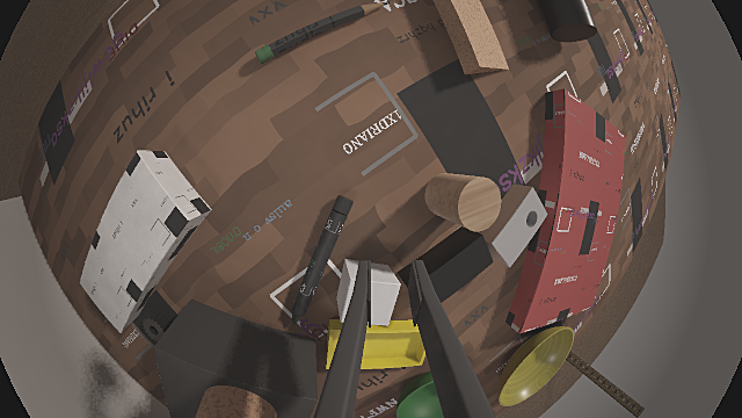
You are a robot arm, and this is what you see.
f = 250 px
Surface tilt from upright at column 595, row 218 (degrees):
90
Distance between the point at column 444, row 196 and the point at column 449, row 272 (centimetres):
5.5
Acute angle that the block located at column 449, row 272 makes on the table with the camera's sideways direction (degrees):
32
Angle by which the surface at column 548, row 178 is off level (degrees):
90
